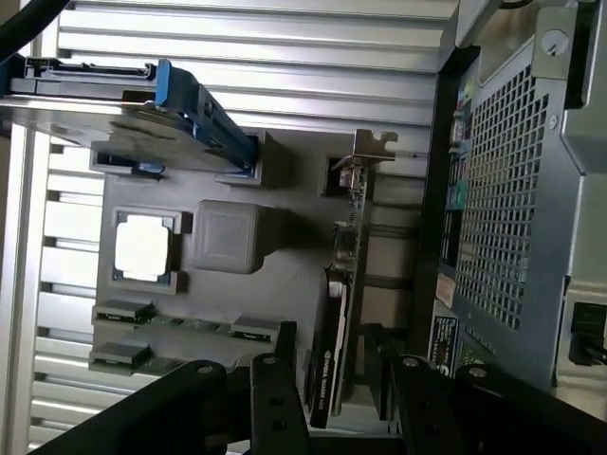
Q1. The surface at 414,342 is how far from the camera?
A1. about 273 millimeters

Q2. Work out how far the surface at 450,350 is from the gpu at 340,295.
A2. about 113 millimeters

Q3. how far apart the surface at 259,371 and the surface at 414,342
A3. about 200 millimeters

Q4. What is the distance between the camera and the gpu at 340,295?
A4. about 214 millimeters

